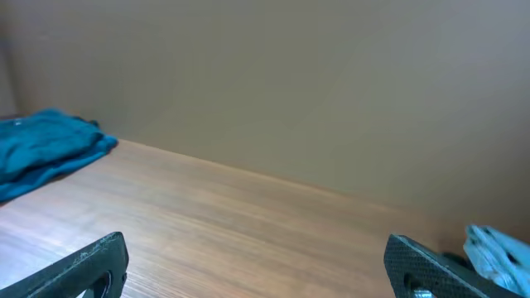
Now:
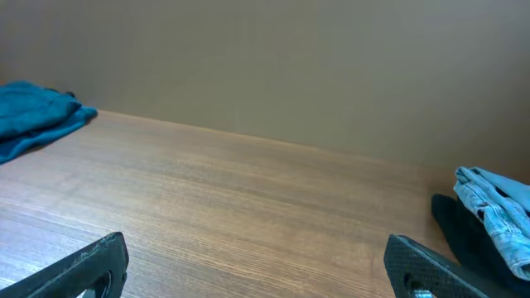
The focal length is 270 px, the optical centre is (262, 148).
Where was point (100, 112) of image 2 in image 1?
[121, 141]
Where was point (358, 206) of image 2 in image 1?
[366, 259]
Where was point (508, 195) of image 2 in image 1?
[518, 263]
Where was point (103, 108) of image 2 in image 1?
[124, 137]
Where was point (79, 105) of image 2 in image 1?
[102, 135]
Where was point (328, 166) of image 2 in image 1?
[337, 213]
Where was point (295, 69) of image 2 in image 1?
[309, 115]
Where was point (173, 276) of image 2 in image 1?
out of view
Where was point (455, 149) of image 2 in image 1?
[467, 203]
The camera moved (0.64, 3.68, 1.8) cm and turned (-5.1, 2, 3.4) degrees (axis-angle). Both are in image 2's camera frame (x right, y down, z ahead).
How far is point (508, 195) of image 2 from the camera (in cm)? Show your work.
In image 1: (518, 263)
Lens distortion: small
Corrected for the turn = (518, 263) rotated by (5.1, -2, -3.4) degrees = (499, 219)
Shift in y = 219 − 195 = 24 px
Pixels from centre = 219 − 148 = 71 px
Depth = (focal length × move down − pixels from centre × move ahead) / shift = (270 × 3.68 − 71 × 1.8) / 24 = (993.6 − 127.8) / 24 = 865.8 / 24 = 36.1 cm
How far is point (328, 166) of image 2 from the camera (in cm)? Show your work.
In image 1: (337, 213)
Lens distortion: small
Corrected for the turn = (337, 213) rotated by (5.1, -2, -3.4) degrees = (329, 183)
Shift in y = 183 − 166 = 17 px
Pixels from centre = 183 − 148 = 35 px
Depth = (focal length × move down − pixels from centre × move ahead) / shift = (270 × 3.68 − 35 × 1.8) / 17 = (993.6 − 63) / 17 = 930.6 / 17 = 54.7 cm
